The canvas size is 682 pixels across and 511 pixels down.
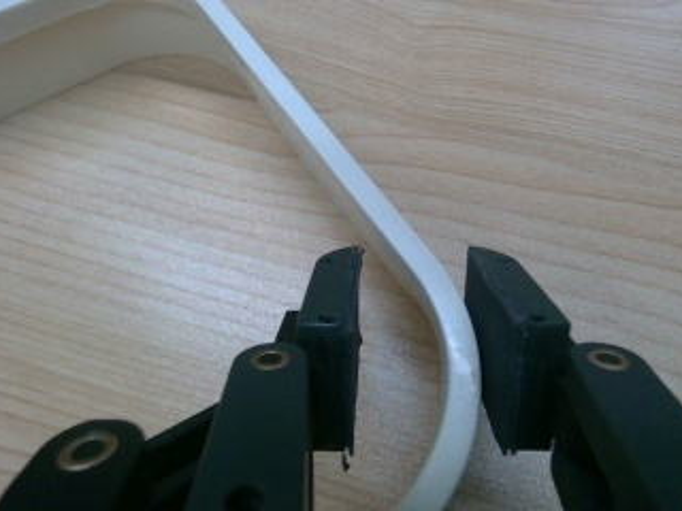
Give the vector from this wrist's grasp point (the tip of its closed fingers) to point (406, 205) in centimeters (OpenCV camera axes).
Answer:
(0.3, -2.3, 2.6)

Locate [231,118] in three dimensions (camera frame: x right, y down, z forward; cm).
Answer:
(-3.6, -4.6, 15.6)

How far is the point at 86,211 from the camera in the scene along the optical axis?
0.475 ft

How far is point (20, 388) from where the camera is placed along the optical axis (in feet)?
0.404

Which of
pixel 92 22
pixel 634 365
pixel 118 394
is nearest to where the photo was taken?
pixel 634 365

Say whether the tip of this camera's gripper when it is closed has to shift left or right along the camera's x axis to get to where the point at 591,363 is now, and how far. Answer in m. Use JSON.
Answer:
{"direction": "right", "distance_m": 0.020}

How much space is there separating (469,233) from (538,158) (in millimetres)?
35

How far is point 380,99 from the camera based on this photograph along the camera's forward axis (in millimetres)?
155

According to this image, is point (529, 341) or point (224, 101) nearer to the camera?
point (529, 341)

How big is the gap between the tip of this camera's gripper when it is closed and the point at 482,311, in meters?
0.030

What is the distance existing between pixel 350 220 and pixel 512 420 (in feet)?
0.246

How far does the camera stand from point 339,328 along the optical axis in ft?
0.233

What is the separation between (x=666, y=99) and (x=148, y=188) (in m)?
0.171

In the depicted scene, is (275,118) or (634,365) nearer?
(634,365)

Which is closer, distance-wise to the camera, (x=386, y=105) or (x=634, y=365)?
(x=634, y=365)

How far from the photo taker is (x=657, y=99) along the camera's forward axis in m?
0.146

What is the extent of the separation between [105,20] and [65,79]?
0.089 feet

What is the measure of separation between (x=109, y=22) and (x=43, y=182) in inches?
2.15

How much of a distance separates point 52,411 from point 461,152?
133 mm

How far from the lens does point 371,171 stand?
14.3 centimetres

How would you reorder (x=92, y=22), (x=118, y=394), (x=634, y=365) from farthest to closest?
(x=92, y=22) > (x=118, y=394) > (x=634, y=365)

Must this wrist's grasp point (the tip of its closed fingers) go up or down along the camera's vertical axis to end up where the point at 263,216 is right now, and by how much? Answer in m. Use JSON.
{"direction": "up", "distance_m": 0.020}

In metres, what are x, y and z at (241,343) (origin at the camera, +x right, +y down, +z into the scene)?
(-0.026, 0.023, 0.123)

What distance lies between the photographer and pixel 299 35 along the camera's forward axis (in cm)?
17.1

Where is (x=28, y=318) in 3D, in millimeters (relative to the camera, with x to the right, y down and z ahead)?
(-85, 17, 131)

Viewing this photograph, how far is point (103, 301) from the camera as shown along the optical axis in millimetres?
132

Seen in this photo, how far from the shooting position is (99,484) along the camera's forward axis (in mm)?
52
